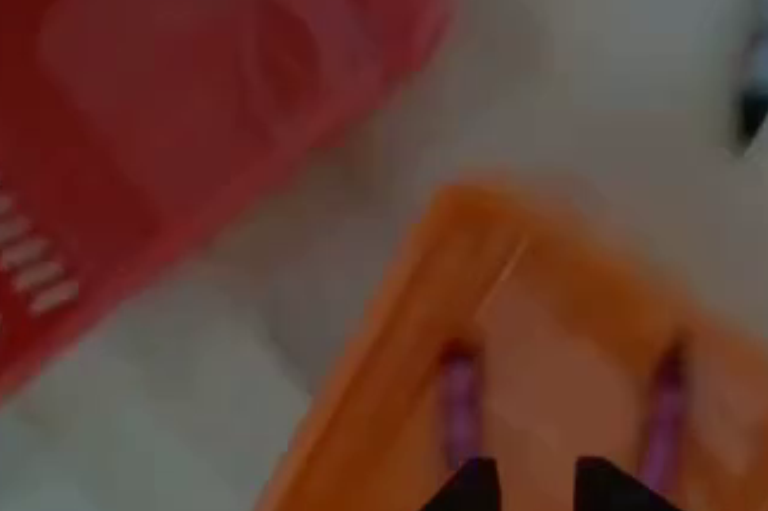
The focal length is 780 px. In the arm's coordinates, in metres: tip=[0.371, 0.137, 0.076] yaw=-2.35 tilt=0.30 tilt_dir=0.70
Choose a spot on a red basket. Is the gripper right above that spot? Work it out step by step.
Red basket: pixel (13, 96)
Spot straight below the gripper: (610, 329)
Error right in the image ≈ -0.162 m
Error up in the image ≈ 0.049 m
Image right, in the arm's axes = (cos(yaw), sin(yaw)) = (cos(-2.35), sin(-2.35)) = (-0.703, -0.711)
Image up, in the arm's axes = (-sin(yaw), cos(yaw)) = (0.711, -0.703)
Move = error right * image right + error up * image up = -0.162 * (-0.703, -0.711) + 0.049 * (0.711, -0.703) = (0.149, 0.081) m
New position = tip + move = (0.371, 0.137) + (0.149, 0.081) = (0.520, 0.218) m
Distance to move = sqrt(0.149^2 + 0.081^2) = 0.170 m
Lined up (within 0.02 m)? 0.170 >= 0.02, so no
